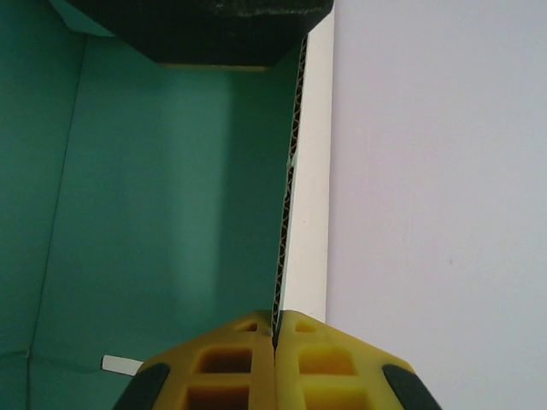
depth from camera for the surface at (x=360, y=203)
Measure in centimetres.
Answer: 49.7 centimetres
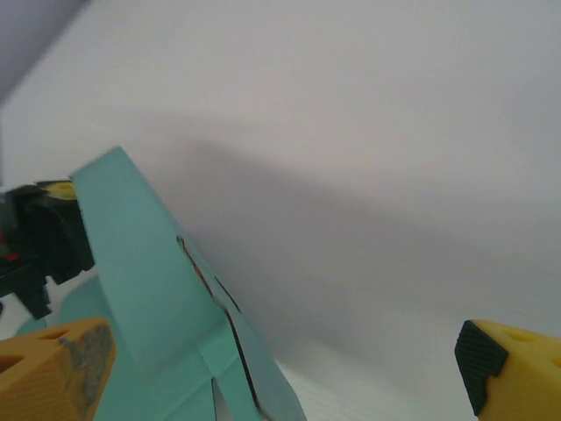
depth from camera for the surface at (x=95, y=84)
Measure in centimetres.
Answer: 50.5 centimetres
